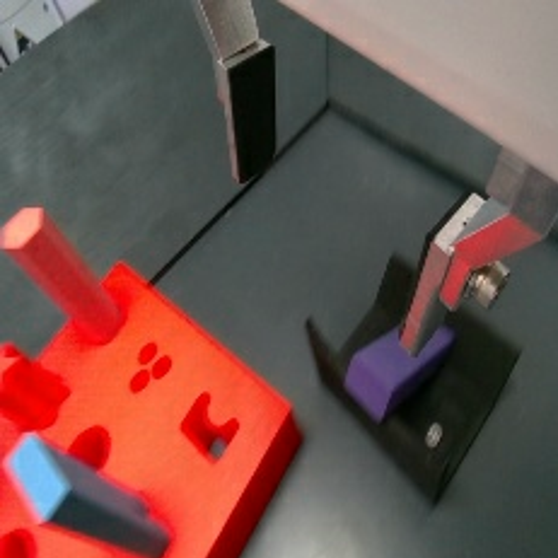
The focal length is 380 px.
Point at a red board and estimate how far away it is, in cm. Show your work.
Position in the image: (153, 409)
Edge pixels: (44, 431), (245, 541)
Span in the image = sqrt((245 - 44)^2 + (541 - 431)^2) = 229 px
Actual span ≈ 18.4 cm
Depth = focal length * actual span / span in the image = 380 * 18.4 / 229 = 30.5 cm
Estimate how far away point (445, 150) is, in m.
0.407
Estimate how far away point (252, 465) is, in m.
0.268
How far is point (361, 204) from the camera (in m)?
0.424
